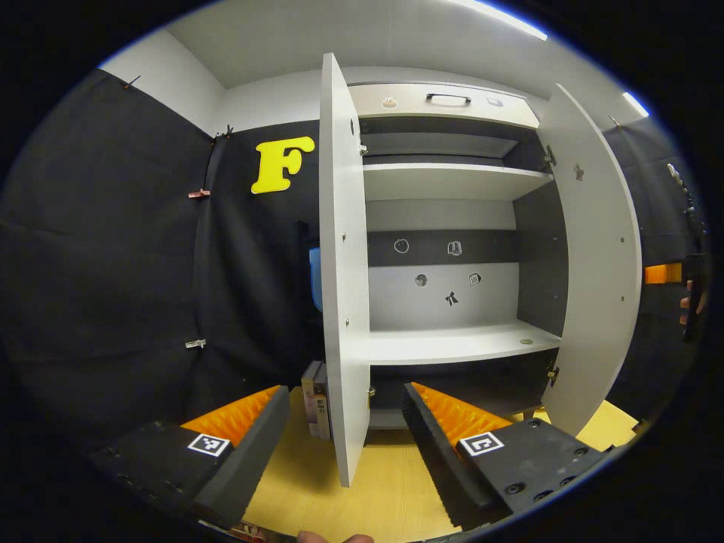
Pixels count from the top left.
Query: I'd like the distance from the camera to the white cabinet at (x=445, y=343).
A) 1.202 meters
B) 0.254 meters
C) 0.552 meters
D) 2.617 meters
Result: C) 0.552 meters
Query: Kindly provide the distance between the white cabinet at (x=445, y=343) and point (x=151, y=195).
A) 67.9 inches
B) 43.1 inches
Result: B) 43.1 inches
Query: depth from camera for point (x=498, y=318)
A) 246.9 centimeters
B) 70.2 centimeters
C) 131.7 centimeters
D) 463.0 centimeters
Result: B) 70.2 centimeters
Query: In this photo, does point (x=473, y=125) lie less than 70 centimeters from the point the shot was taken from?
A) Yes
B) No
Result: A) Yes
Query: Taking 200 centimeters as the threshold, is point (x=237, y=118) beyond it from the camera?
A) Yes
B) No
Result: B) No
